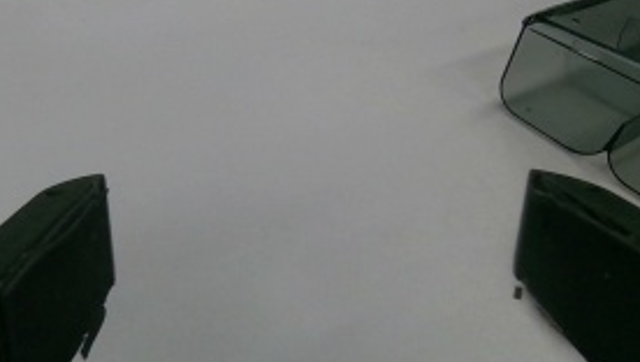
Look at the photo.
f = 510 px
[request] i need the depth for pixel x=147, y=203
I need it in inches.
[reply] Maybe 7.5 in.
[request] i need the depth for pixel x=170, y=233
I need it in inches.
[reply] Maybe 7.1 in.
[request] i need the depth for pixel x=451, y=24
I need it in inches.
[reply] Maybe 13.8 in.
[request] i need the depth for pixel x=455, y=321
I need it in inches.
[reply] Maybe 6.8 in.
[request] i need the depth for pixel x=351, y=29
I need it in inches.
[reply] Maybe 12.8 in.
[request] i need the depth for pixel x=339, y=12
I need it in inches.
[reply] Maybe 13.4 in.
